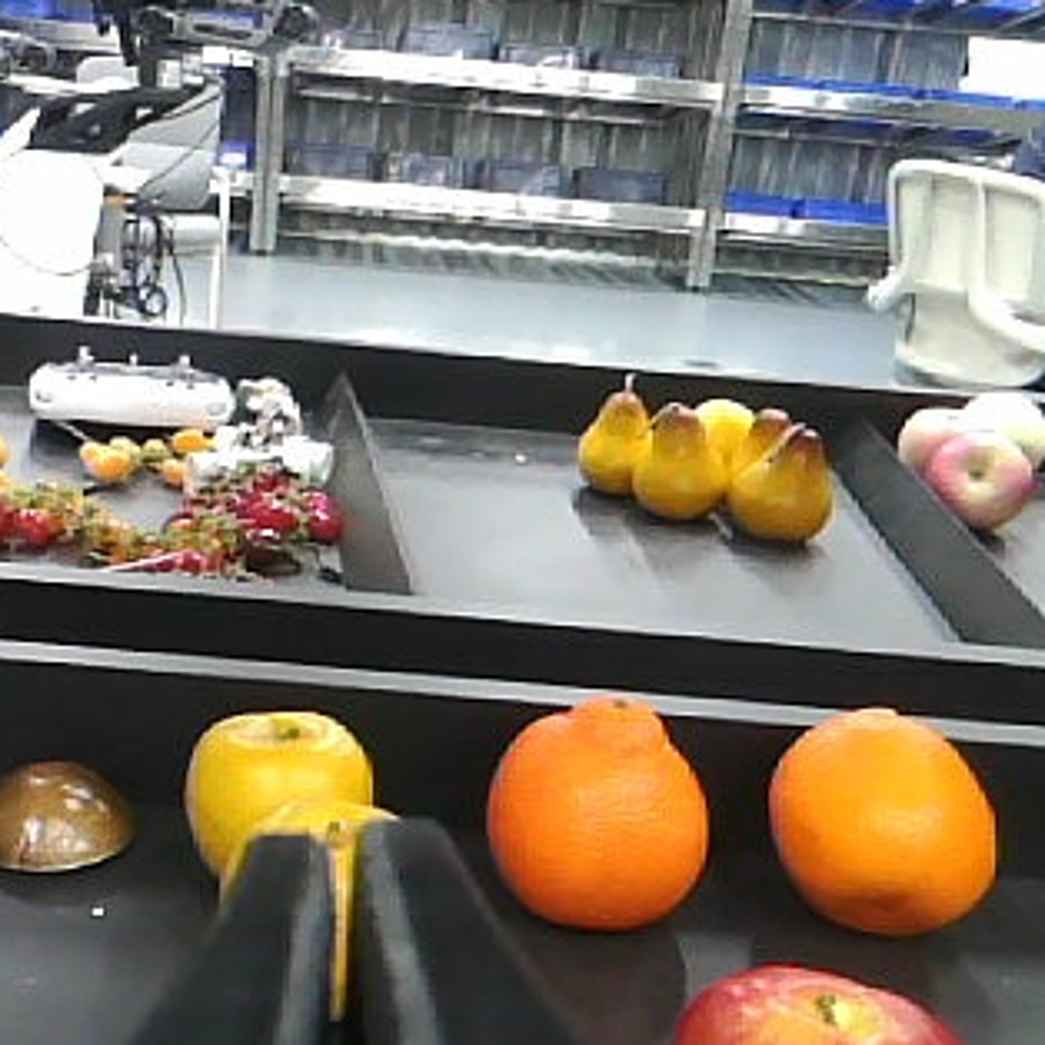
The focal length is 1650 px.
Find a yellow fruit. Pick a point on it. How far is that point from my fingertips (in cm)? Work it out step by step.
Where the fingertips would meet: pixel (337, 948), depth: about 12.0 cm
Yellow fruit: pixel (261, 760), depth: about 74.7 cm
Ahead = object depth - fingertip depth = 74.7 - 12.0 = 62.7 cm
Right of the fingertips: about -3.3 cm
Down from the fingertips: about 7.2 cm
Total distance = sqrt(ahead^2 + right^2 + down^2) = sqrt(62.7^2 + (-3.3)^2 + 7.2^2) = 63.2 cm
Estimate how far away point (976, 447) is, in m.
1.48
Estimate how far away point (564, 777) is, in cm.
74.8
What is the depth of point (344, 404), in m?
1.57
